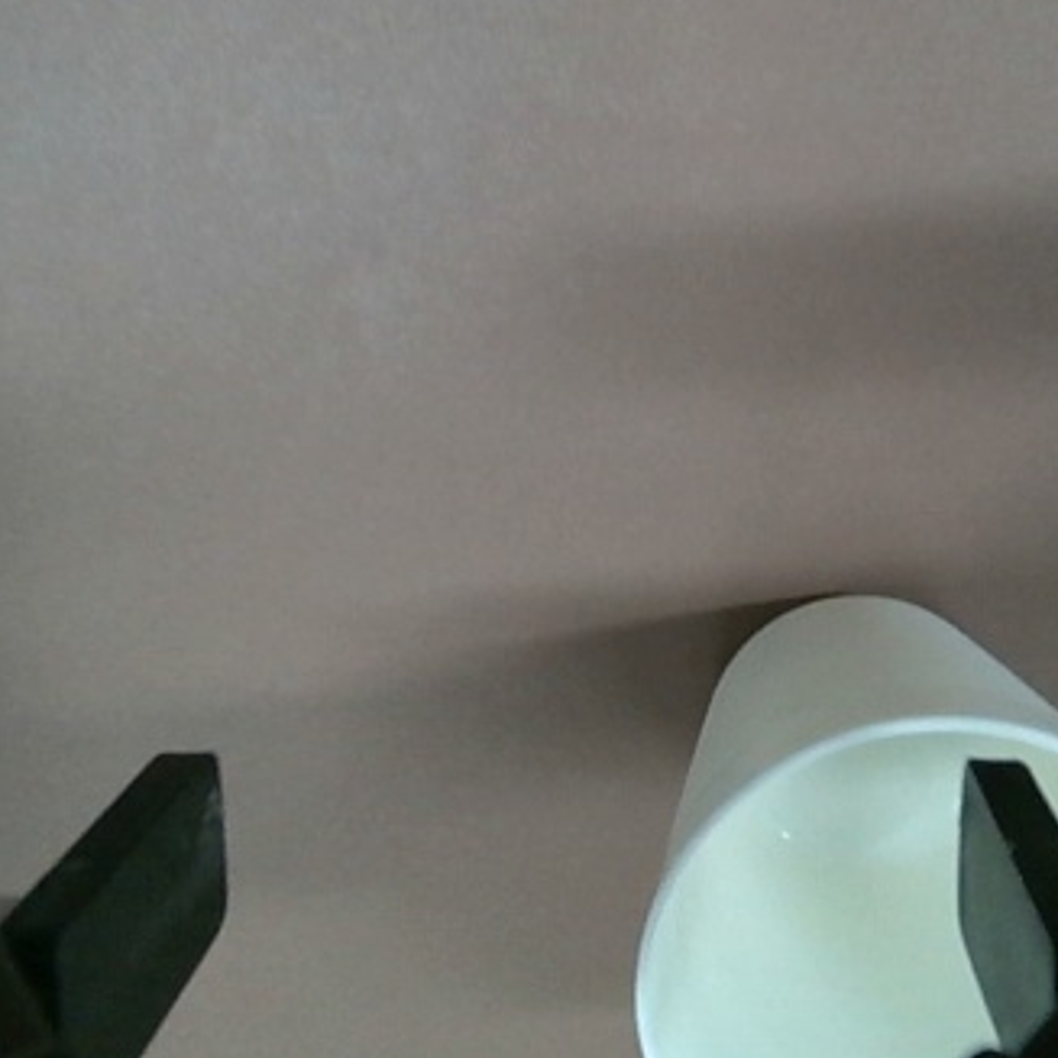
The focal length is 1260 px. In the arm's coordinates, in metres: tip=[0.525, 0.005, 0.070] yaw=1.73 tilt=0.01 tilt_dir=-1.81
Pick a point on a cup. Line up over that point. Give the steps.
Cup: at (859, 994)
Going straight down, the gripper lands at: (623, 640)
Offset right in the image ≈ 0.040 m
Offset up in the image ≈ -0.051 m
Image right, in the arm's axes = (cos(yaw), sin(yaw)) = (cos(1.73), sin(1.73)) = (-0.159, 0.987)
Image up, in the arm's axes = (-sin(yaw), cos(yaw)) = (-0.987, -0.159)
Move = offset right * image right + offset up * image up = 0.040 * (-0.159, 0.987) + (-0.051) * (-0.987, -0.159) = (0.044, 0.048) m
Goal = tip + move = (0.525, 0.005) + (0.044, 0.048) = (0.569, 0.053) m
Distance to move = sqrt(0.044^2 + 0.048^2) = 0.065 m
Lined up before moving (within 0.02 m)? 0.065 >= 0.02, so no
